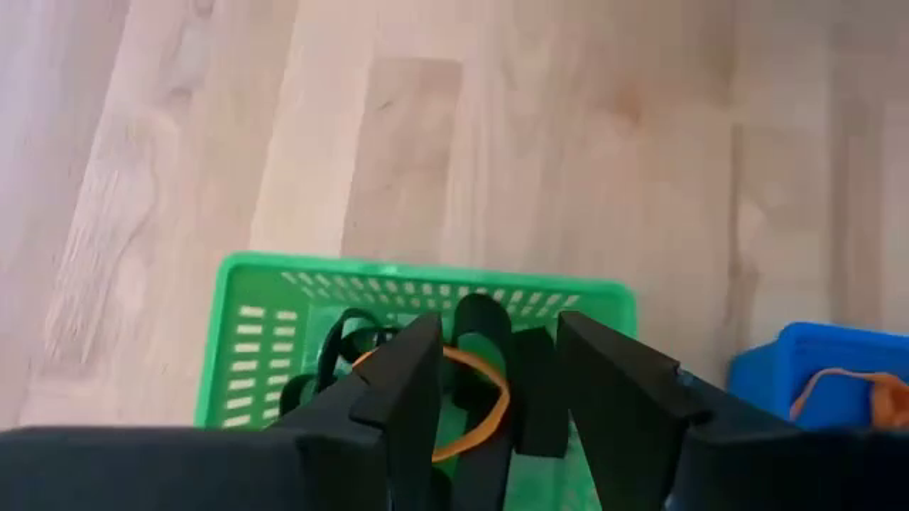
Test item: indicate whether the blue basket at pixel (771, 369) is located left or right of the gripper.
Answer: right
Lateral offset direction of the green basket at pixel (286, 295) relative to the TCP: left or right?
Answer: left
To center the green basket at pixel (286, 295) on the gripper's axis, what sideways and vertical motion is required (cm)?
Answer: 8.4 cm to the left / 2.6 cm down
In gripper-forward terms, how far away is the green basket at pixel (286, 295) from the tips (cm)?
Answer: roughly 8.2 cm
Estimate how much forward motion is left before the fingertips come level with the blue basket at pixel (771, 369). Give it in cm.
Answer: roughly 4.3 cm
